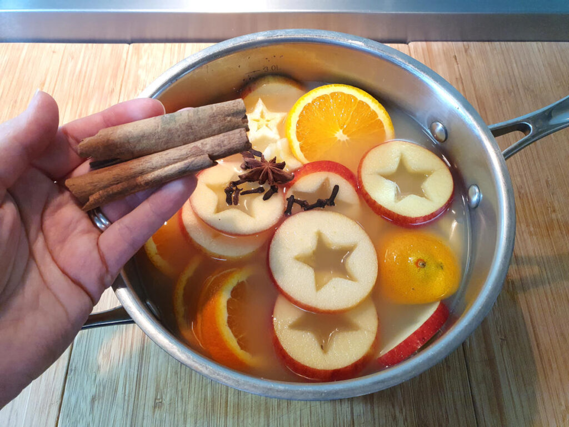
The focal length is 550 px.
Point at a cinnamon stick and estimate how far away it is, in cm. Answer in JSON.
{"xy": [154, 169], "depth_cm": 25.9}
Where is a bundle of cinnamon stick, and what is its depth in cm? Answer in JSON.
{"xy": [158, 150], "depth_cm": 26.7}
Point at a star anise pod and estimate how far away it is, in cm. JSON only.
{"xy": [263, 169], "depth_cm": 29.8}
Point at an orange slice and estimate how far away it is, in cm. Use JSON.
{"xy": [336, 125], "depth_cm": 31.9}
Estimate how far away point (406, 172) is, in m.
0.314
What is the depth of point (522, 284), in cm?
31.4
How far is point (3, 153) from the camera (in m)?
0.245
